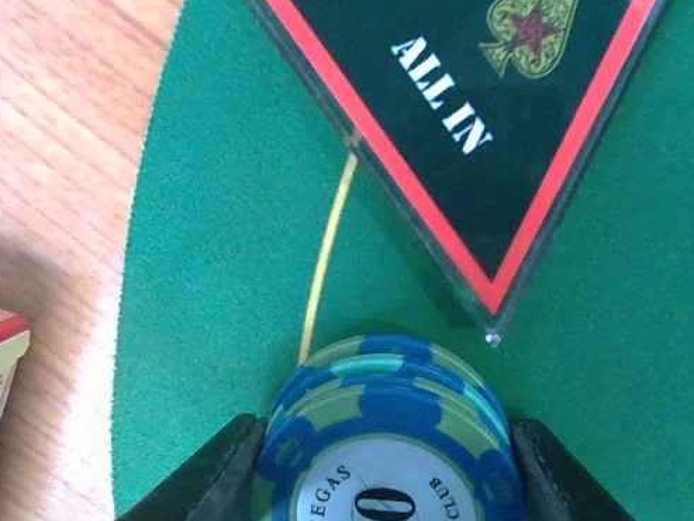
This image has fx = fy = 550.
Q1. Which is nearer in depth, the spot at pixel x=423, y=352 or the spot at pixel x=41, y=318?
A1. the spot at pixel x=423, y=352

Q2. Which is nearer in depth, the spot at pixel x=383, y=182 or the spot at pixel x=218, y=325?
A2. the spot at pixel x=383, y=182

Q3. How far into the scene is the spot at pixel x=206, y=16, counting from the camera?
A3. 9.2cm

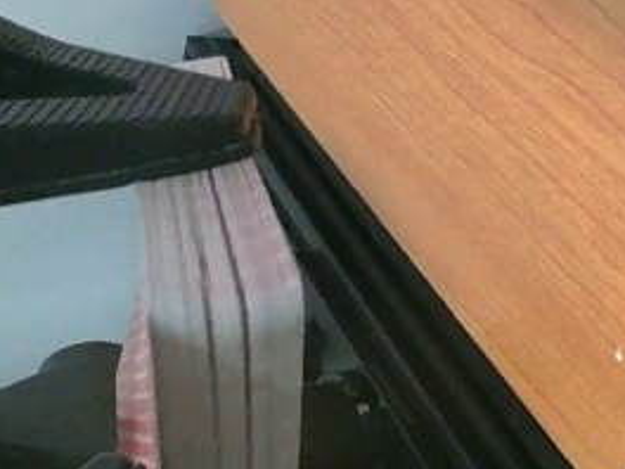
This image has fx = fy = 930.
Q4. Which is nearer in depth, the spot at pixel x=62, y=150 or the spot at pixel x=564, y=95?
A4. the spot at pixel x=62, y=150

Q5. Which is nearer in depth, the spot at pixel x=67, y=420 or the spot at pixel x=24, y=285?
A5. the spot at pixel x=67, y=420

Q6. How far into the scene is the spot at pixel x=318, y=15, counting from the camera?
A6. 40.0cm

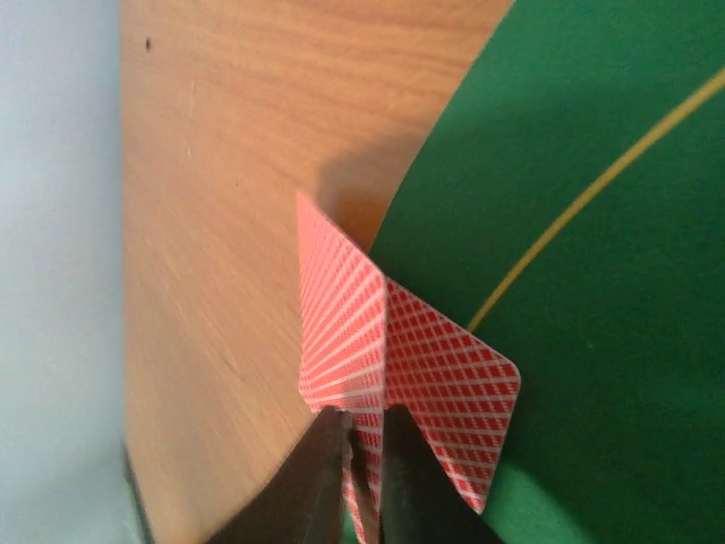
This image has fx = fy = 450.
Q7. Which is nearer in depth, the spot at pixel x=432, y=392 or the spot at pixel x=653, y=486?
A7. the spot at pixel x=653, y=486

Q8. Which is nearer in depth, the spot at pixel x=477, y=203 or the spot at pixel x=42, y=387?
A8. the spot at pixel x=477, y=203

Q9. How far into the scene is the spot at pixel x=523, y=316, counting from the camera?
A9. 8.5cm

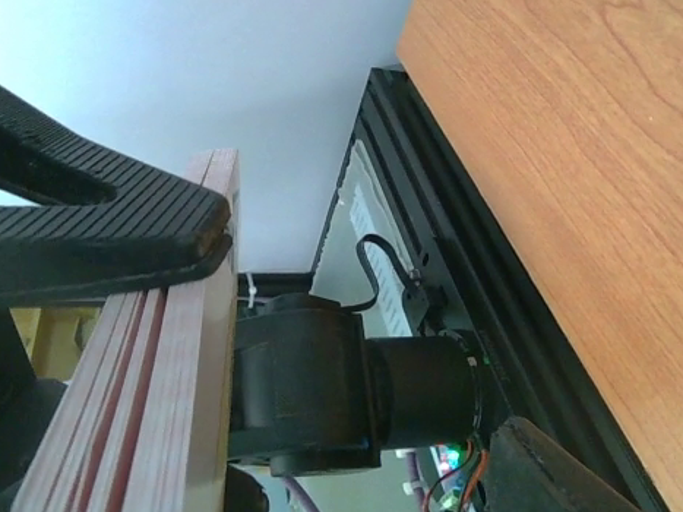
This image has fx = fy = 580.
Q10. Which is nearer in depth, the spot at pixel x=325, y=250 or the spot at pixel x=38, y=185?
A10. the spot at pixel x=38, y=185

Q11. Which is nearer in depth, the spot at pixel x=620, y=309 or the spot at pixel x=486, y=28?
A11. the spot at pixel x=620, y=309

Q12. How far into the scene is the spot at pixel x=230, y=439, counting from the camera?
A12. 26.5cm

